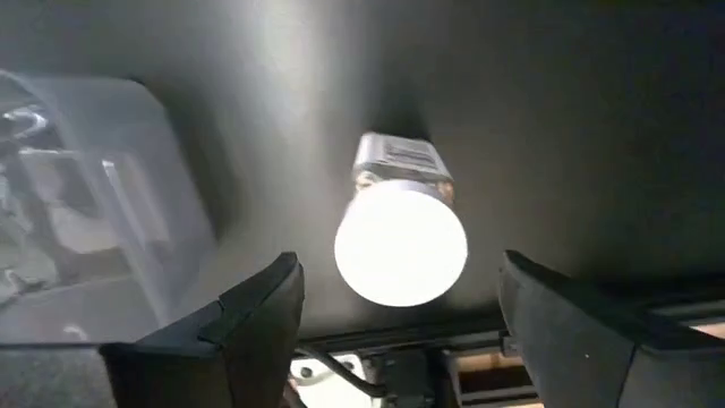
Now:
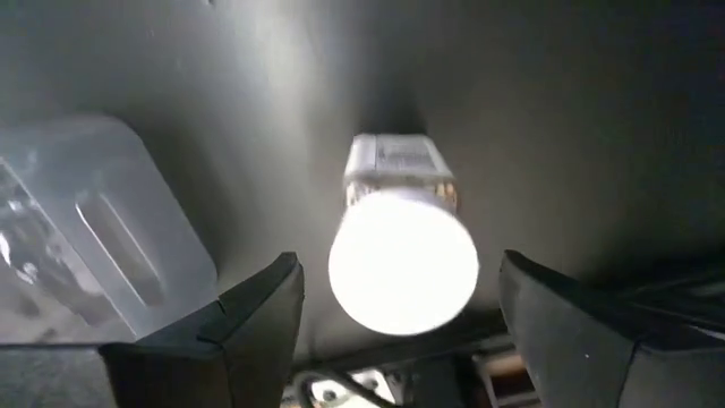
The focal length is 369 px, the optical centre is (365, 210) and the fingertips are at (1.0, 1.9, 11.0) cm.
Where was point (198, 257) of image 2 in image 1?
[202, 226]
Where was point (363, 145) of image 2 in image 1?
[371, 141]
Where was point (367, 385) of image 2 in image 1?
[345, 366]
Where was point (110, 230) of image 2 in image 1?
[135, 189]
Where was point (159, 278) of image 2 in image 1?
[168, 238]
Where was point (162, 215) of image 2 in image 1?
[174, 182]
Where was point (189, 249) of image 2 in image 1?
[195, 217]
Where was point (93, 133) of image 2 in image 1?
[121, 96]
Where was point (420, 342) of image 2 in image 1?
[399, 330]
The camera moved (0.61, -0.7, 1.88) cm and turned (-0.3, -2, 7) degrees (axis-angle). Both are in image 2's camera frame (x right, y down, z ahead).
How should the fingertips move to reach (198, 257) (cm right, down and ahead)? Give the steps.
In image 1: (202, 226)
Lens distortion: small
Corrected for the turn = (202, 226) rotated by (0.3, 2, -7) degrees = (220, 243)
Shift in x = 220 - 198 = 22 px
Pixels from centre = 220 - 365 = -145 px
Depth = (focal length * move right - pixels from centre * move ahead) / shift = (369 * 0.61 - (-145) * 1.88) / 22 = (225.09 - (-272.6)) / 22 = 497.69 / 22 = 22.6 cm
Right of the camera = (x - centre x) * depth / focal length = (198 - 365) * 22.6 / 369 = -10.2 cm
Down from the camera = (y - centre y) * depth / focal length = (257 - 210) * 22.6 / 369 = 2.9 cm
Offset = (right, down, depth) - fingertips = (-10.2, 2.9, 22.6) - (1.0, 1.9, 11.0) = (-11.2, 1.0, 11.6) cm
Would closing now pinch that exact spot? no
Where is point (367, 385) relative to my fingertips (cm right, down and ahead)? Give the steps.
In image 1: (345, 366)
Lens distortion: small
Corrected for the turn = (345, 366) rotated by (0.3, 2, -7) degrees = (377, 364)
Shift in y = 364 - 385 = -21 px
Pixels from centre = 364 - 210 = 154 px
Depth = (focal length * move down - pixels from centre * move ahead) / shift = (369 * (-0.7) - 154 * 1.88) / (-21) = (-258.3 - 289.52) / (-21) = -547.82 / (-21) = 26.1 cm
Right of the camera = (x - centre x) * depth / focal length = (367 - 365) * 26.1 / 369 = 0.1 cm
Down from the camera = (y - centre y) * depth / focal length = (385 - 210) * 26.1 / 369 = 12.4 cm
Offset = (right, down, depth) - fingertips = (0.1, 12.4, 26.1) - (1.0, 1.9, 11.0) = (-0.9, 10.5, 15.1) cm
Would closing now pinch that exact spot? no
